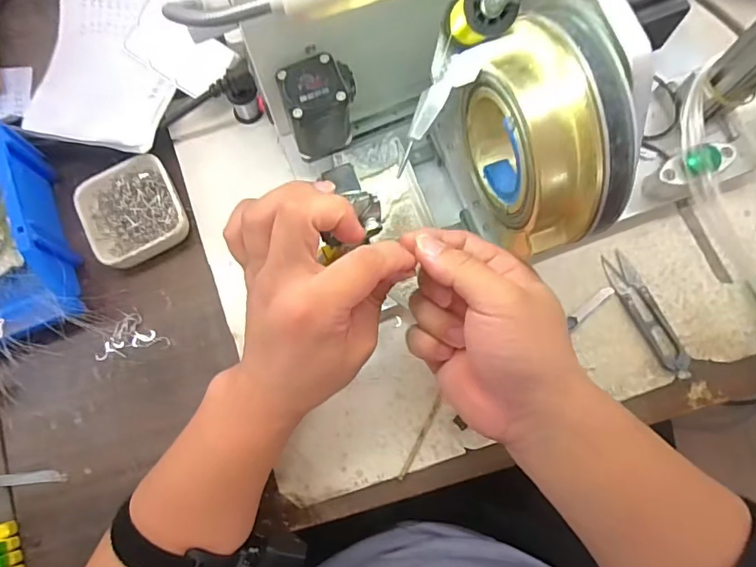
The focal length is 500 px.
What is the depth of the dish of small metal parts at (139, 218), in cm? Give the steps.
Edges: (85, 235), (177, 190)
Actual span ≈ 8.8 cm
Span in the image = √((177 - 85)² + (235 - 190)²) = 102 px
Depth = focal length × actual span / span in the image = 500 × 8.8 / 102 = 43.1 cm
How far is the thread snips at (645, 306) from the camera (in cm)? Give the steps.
Edges: (606, 257), (685, 378)
Actual span ≈ 11.4 cm
Span in the image = √((685 - 606)² + (378 - 257)²) = 145 px
Depth = focal length × actual span / span in the image = 500 × 11.4 / 145 = 39.3 cm
